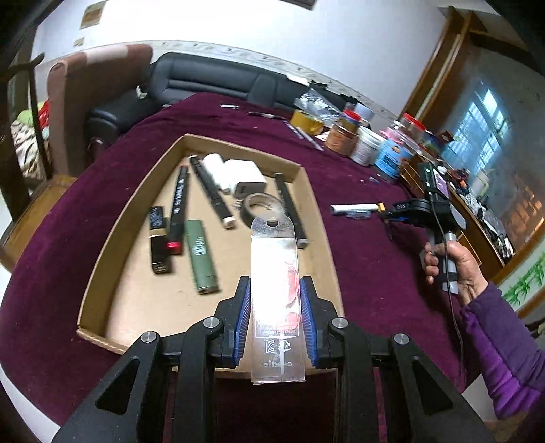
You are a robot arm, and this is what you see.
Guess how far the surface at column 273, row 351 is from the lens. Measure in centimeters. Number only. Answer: 8.5
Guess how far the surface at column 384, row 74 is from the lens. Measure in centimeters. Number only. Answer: 126.8
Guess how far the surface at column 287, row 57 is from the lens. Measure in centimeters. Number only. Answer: 121.4
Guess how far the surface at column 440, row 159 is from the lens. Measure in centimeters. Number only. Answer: 109.6
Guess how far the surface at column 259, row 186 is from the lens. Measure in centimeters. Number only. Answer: 26.8
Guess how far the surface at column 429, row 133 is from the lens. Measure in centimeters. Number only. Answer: 100.5
